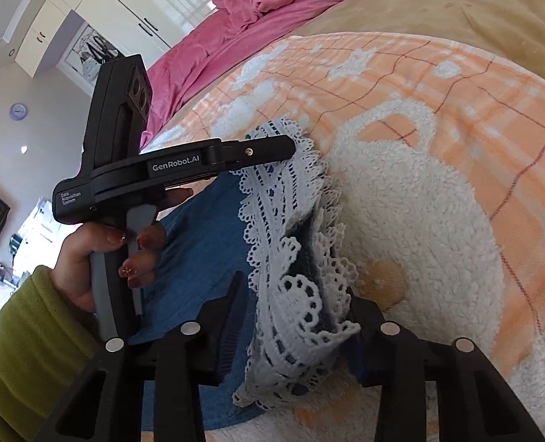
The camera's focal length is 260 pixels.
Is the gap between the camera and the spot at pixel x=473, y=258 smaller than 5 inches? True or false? true
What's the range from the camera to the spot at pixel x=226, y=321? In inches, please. approx. 3.3 inches
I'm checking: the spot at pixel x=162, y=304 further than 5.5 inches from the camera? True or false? true
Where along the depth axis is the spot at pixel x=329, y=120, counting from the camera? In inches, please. approx. 7.9 inches
